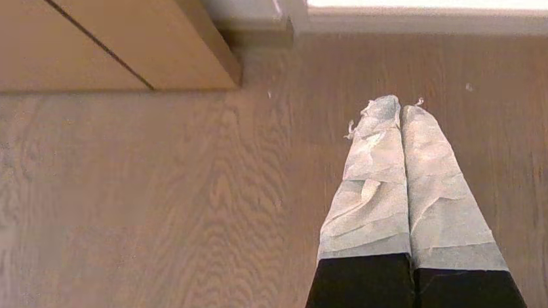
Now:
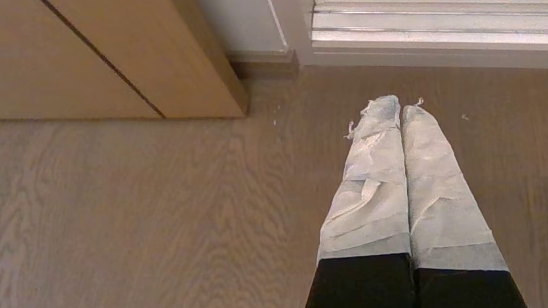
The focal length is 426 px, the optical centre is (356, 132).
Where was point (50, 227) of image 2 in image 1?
[40, 205]
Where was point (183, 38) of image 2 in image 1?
[167, 8]
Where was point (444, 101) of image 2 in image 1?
[447, 70]
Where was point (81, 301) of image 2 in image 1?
[76, 279]
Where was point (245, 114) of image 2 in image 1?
[238, 85]
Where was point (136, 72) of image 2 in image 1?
[119, 43]
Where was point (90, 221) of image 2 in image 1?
[81, 198]
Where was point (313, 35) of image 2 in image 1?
[309, 0]
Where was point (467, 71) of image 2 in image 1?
[472, 38]
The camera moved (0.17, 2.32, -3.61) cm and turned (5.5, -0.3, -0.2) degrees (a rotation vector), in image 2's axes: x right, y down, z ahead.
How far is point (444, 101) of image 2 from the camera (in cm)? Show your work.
In image 1: (447, 70)
Lens distortion: small
Without the rotation = (447, 70) rotated by (-5.5, 0.3, 0.2) degrees = (449, 112)
Parallax in y = 112 - 101 = 11 px
Pixels from centre = 112 - 132 = -20 px
Depth = (focal length · move down - pixels from centre · move ahead) / parallax = (426 · 2.32 - (-20) · (-3.61)) / 11 = (988.32 - 72.2) / 11 = 916.12 / 11 = 83.3 cm
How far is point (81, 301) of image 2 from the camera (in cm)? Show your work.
In image 1: (76, 279)
Lens distortion: small
Without the rotation = (76, 279) rotated by (-5.5, 0.3, 0.2) degrees = (68, 325)
Parallax in y = 325 - 301 = 24 px
Pixels from centre = 325 - 132 = 193 px
Depth = (focal length · move down - pixels from centre · move ahead) / parallax = (426 · 2.32 - 193 · (-3.61)) / 24 = (988.32 - (-696.73)) / 24 = 1685.05 / 24 = 70.2 cm
